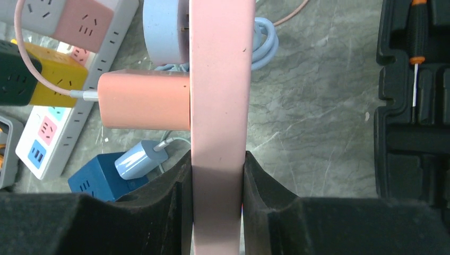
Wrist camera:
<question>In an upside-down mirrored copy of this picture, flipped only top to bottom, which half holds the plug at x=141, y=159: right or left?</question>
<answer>left</answer>
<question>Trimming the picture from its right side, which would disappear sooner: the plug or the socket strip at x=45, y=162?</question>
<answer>the plug</answer>
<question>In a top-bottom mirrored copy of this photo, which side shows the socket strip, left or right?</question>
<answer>left</answer>
